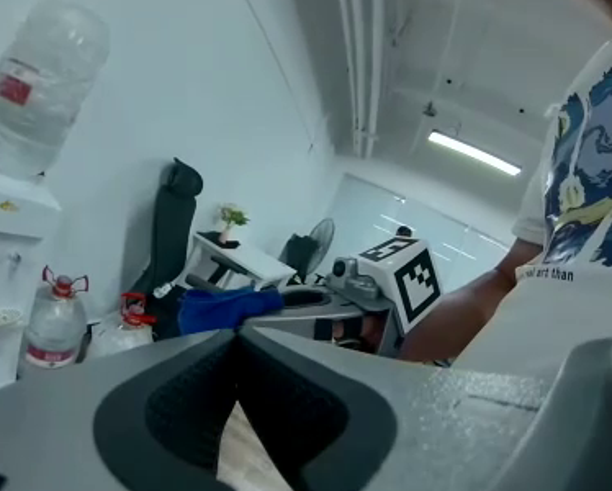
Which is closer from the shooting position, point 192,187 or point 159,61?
point 159,61

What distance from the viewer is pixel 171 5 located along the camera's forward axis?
643mm

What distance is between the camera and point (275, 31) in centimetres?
138.6

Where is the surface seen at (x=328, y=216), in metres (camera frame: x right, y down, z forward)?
(0.399, -0.501, 4.461)

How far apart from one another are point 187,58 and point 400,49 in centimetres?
295.8

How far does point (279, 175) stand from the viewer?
2548 millimetres

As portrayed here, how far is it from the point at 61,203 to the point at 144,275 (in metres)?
0.582

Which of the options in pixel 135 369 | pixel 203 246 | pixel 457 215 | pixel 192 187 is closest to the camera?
pixel 135 369

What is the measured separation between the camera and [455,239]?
4013 mm

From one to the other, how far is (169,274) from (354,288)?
1.191 m

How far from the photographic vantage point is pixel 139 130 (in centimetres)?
85.4

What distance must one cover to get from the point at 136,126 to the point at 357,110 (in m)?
2.873

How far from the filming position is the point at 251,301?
20.8cm

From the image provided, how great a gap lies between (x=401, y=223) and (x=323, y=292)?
4314mm

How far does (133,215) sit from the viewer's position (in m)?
1.049

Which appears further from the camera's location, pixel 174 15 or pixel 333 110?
pixel 333 110

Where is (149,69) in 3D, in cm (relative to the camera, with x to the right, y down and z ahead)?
(-63.7, -74.8, 73.8)

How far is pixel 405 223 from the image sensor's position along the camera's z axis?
424.1cm

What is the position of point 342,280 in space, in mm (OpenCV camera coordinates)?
(39, 37, 269)

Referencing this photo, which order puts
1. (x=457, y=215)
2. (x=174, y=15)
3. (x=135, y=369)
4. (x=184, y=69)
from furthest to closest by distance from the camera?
(x=457, y=215), (x=184, y=69), (x=174, y=15), (x=135, y=369)

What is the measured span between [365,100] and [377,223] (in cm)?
211.6

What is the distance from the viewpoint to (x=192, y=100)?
1.053m

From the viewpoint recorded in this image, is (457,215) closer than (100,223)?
No
